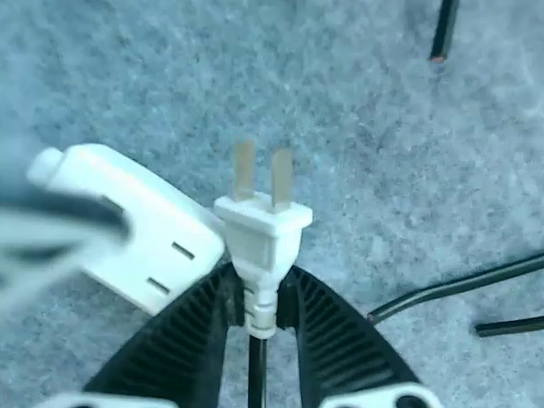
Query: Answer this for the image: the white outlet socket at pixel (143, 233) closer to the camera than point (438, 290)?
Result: Yes.
